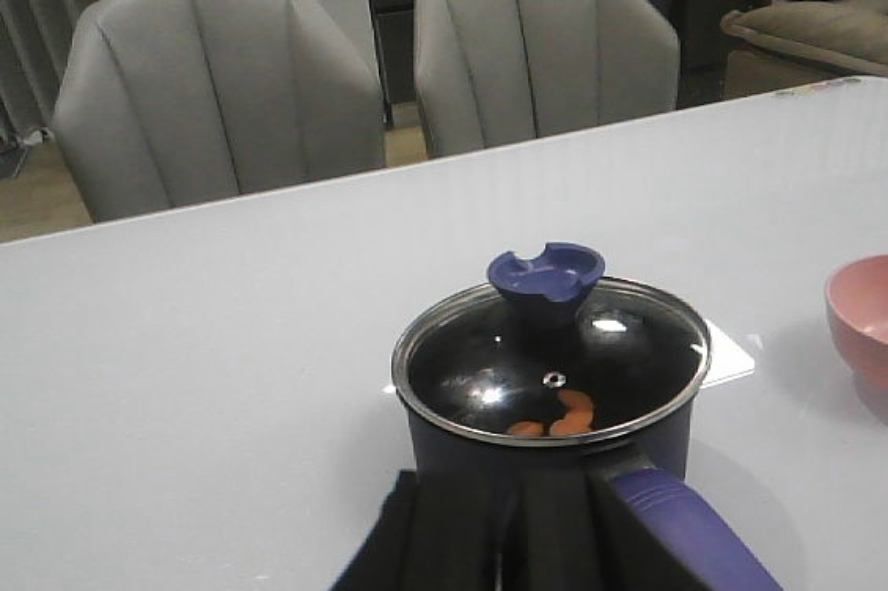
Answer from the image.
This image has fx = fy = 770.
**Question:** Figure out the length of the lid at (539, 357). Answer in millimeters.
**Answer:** 168 millimeters

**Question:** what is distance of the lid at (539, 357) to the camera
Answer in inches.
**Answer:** 15.5 inches

